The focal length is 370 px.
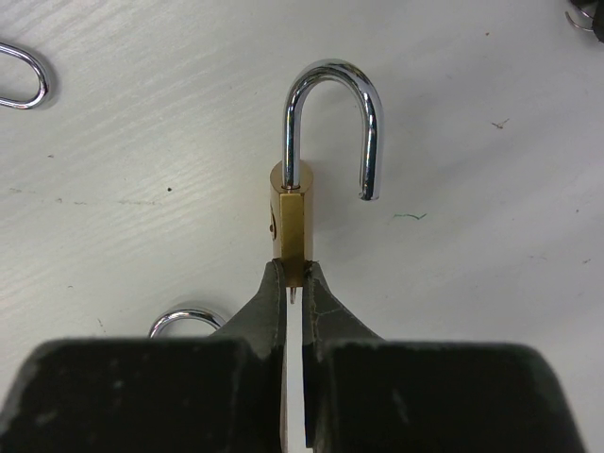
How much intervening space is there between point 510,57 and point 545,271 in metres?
0.123

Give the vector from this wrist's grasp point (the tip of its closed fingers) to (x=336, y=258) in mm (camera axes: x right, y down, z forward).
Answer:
(20, -1, 46)

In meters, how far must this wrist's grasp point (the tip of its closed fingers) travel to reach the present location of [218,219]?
0.055

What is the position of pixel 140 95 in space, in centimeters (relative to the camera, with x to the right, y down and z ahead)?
(-6.9, -5.6, 15.5)

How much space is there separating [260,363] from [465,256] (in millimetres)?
184

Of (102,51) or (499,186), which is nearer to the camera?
(102,51)

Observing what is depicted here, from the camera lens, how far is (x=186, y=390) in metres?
0.032

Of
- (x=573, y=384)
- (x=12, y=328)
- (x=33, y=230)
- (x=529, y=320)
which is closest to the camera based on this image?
(x=33, y=230)

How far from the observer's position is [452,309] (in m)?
0.217

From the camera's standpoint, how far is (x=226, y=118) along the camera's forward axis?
0.162 m

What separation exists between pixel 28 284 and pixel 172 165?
0.102 metres

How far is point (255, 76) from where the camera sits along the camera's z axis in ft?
0.511

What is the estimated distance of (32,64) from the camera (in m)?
0.144

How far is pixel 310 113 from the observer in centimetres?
16.4

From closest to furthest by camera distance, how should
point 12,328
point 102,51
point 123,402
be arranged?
point 123,402 < point 102,51 < point 12,328

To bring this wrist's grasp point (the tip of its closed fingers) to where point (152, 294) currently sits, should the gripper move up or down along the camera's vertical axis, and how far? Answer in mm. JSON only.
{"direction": "down", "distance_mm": 19}

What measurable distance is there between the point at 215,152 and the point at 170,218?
4.0 centimetres

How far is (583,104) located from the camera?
0.565ft

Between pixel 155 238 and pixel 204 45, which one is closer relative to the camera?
pixel 204 45

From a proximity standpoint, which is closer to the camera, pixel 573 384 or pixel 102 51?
pixel 102 51

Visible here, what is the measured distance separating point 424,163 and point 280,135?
7.1 centimetres

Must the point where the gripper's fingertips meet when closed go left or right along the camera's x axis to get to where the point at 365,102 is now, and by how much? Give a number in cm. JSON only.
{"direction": "right", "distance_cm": 2.1}

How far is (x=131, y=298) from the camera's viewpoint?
0.644 ft

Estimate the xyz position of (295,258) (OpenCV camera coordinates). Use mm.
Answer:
(-2, 11, 138)

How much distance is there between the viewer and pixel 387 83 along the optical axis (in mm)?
161

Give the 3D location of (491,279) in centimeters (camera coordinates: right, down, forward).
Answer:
(10.9, 3.0, 21.1)

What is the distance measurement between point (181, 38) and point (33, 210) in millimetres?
107
